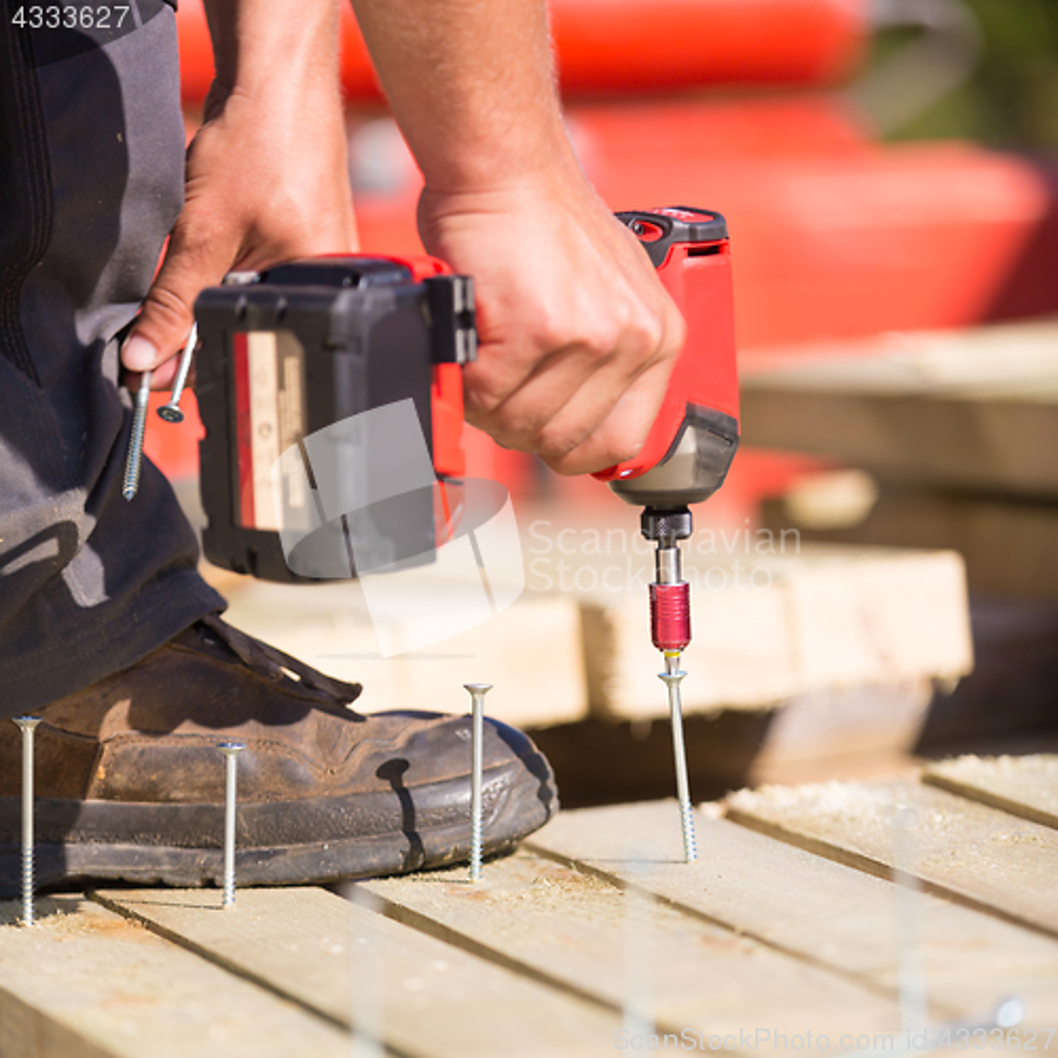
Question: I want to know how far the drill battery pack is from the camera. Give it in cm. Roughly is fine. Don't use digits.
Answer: eighty-two centimetres

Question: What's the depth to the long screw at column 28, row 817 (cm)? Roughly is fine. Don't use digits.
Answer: ninety-one centimetres

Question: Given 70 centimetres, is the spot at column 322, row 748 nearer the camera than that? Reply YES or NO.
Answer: NO

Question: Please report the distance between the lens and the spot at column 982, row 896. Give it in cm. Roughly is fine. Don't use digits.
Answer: eighty-nine centimetres

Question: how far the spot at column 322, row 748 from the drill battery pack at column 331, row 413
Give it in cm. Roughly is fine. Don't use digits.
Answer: twenty centimetres

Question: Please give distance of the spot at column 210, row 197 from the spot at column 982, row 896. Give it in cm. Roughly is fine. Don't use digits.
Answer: forty-three centimetres

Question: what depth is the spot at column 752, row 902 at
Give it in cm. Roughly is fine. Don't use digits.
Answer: ninety centimetres

